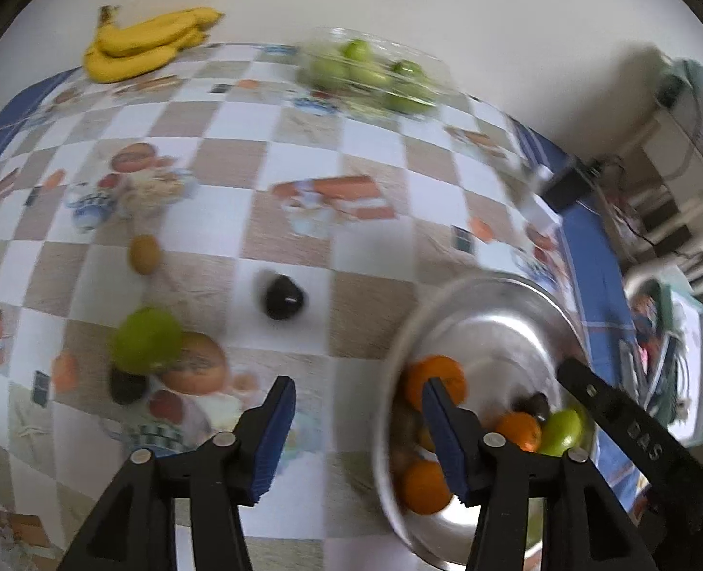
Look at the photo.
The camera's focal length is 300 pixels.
In this image, the depth of the point at (173, 129) is roughly 228 mm.
Between the point at (520, 145) and the point at (392, 242), the lens is nearest to the point at (392, 242).
Seen from the camera, the point at (188, 470) lies at a depth of 62 mm.
Along the camera's viewing axis, the point at (367, 291) is 215 mm out.
